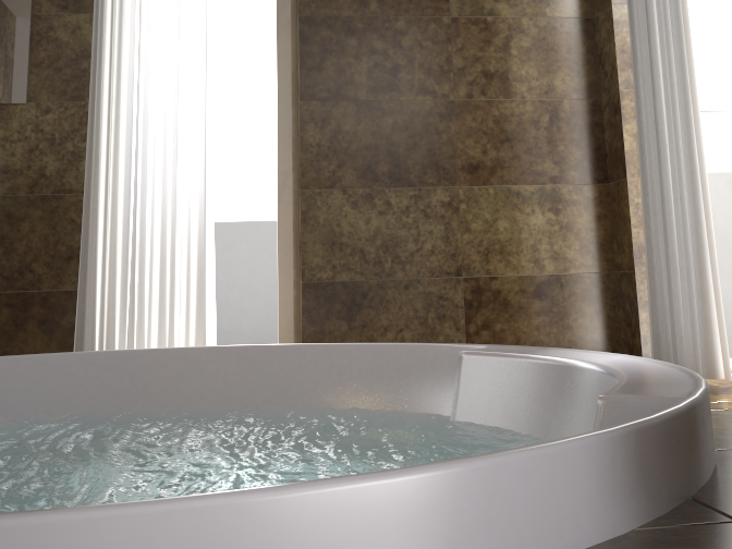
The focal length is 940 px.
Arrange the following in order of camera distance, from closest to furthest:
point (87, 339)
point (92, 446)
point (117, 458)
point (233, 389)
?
point (117, 458)
point (92, 446)
point (233, 389)
point (87, 339)

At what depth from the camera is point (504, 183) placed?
3.83m

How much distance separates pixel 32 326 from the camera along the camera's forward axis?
3624 millimetres

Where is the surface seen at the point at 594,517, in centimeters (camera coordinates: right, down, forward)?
(19, 20, 85)

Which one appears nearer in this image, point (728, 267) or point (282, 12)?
point (728, 267)

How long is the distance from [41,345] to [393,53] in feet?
5.70

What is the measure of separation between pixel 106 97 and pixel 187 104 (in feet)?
1.04

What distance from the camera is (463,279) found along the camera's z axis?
3.80 meters

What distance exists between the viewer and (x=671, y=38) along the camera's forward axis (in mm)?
3105

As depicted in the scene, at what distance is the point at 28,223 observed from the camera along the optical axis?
3.63 m

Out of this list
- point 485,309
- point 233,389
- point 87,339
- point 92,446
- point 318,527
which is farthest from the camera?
point 485,309

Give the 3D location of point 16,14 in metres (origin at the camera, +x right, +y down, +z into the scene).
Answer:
(-1.37, -1.01, 3.61)

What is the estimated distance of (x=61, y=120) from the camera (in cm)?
364

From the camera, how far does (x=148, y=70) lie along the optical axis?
3.64 m

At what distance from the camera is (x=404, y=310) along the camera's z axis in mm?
3776

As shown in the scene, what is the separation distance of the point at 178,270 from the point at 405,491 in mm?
3039

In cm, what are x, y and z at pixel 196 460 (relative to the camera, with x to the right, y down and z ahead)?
(-26, 28, 158)

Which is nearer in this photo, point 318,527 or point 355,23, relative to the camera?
point 318,527

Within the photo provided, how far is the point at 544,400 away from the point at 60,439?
877 mm

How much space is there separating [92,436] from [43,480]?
40 cm

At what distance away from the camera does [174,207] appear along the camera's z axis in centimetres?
364

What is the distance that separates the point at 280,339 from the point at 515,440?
7.27 feet

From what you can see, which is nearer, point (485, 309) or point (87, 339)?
point (87, 339)
